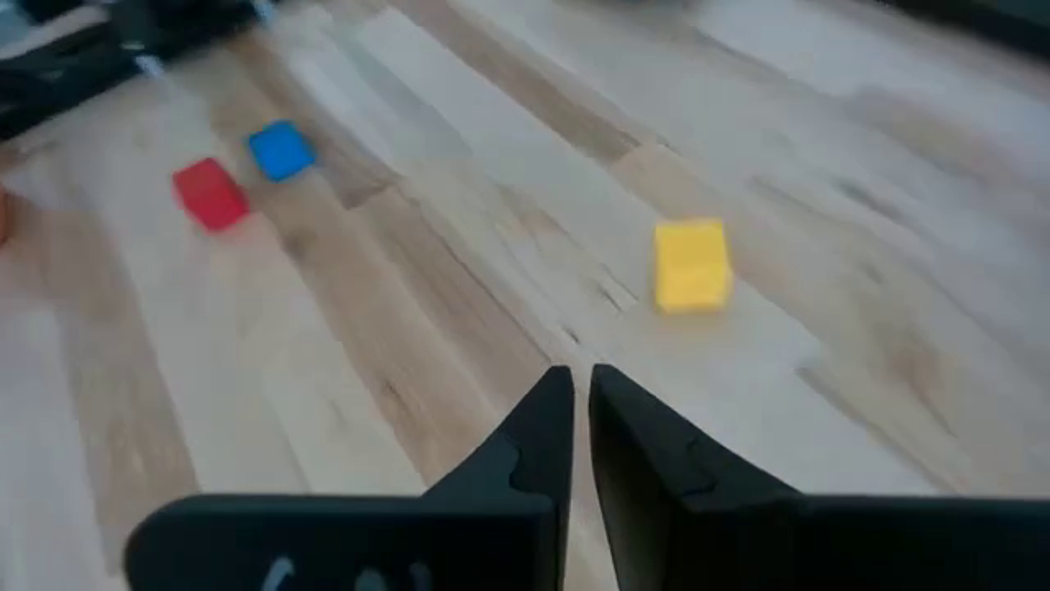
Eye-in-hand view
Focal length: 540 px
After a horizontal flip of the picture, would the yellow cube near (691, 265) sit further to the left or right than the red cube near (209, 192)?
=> left
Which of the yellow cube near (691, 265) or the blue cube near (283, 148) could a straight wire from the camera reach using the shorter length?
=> the yellow cube
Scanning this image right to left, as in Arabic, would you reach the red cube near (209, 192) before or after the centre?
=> after
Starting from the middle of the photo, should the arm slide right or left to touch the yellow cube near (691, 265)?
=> right
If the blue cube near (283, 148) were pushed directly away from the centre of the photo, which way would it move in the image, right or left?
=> left
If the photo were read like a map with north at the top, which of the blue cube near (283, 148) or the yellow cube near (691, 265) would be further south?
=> the yellow cube
